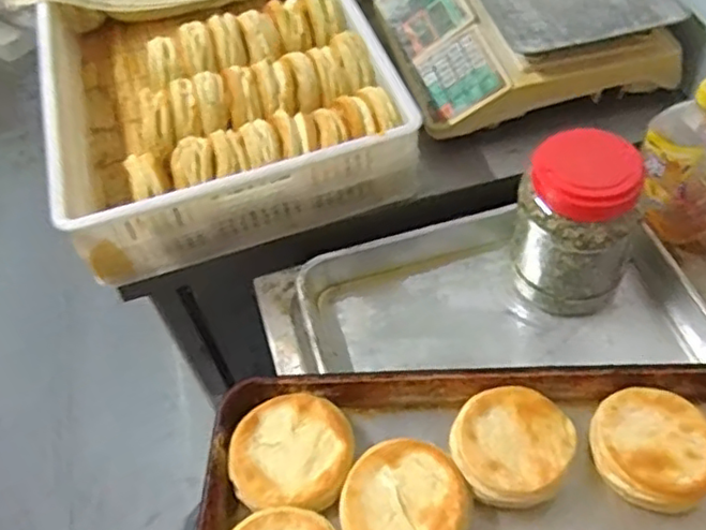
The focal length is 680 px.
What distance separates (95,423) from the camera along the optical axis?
67.03 inches

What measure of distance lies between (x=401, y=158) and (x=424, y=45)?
28.7 centimetres

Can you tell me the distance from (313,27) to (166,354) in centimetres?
109.2

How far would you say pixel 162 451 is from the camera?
1.581 meters

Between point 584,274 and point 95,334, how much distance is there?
1526mm

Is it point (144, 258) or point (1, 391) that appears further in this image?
point (1, 391)

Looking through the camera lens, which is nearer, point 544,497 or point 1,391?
point 544,497

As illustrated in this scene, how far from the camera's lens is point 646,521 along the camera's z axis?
23.03 inches

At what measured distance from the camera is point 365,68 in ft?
2.870

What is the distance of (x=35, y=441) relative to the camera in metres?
1.701

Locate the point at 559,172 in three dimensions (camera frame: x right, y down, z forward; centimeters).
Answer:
(20.6, -9.3, 66.5)

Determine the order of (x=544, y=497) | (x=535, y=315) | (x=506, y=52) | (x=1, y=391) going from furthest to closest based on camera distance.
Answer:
(x=1, y=391) → (x=506, y=52) → (x=535, y=315) → (x=544, y=497)

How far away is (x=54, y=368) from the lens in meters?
1.835

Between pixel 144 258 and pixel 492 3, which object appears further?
pixel 492 3

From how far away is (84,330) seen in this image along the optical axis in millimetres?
1907

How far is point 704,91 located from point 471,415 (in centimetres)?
42.8

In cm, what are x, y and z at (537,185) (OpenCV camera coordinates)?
(18.9, -8.2, 68.3)

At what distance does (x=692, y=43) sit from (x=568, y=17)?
171 mm

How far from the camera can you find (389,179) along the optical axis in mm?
810

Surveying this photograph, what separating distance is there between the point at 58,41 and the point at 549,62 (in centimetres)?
71.3

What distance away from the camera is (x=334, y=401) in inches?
25.59

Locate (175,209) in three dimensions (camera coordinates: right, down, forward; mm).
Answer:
(-193, -61, 744)

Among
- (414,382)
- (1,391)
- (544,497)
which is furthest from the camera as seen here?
(1,391)
